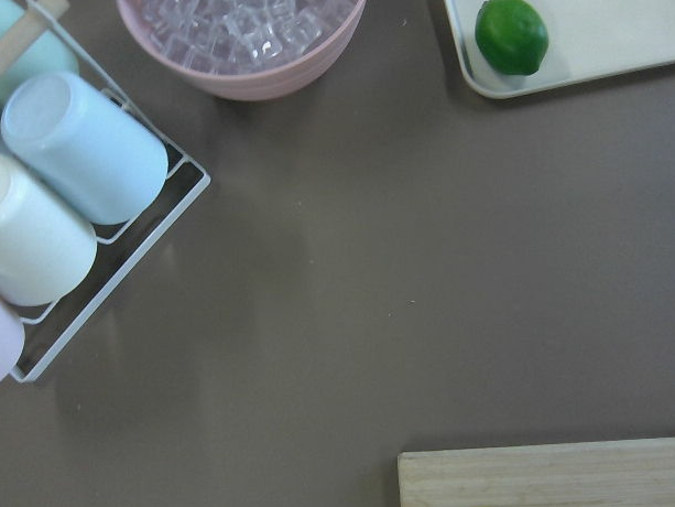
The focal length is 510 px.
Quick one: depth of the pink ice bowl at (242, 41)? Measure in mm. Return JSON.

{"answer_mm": 413}

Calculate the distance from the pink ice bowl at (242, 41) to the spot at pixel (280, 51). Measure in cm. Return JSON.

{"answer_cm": 3.2}

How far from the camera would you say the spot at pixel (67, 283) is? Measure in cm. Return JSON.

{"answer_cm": 33.7}

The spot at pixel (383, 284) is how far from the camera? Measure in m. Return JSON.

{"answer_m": 0.428}

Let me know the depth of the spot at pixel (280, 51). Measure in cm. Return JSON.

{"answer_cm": 41.0}

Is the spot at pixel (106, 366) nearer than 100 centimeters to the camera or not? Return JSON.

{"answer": true}

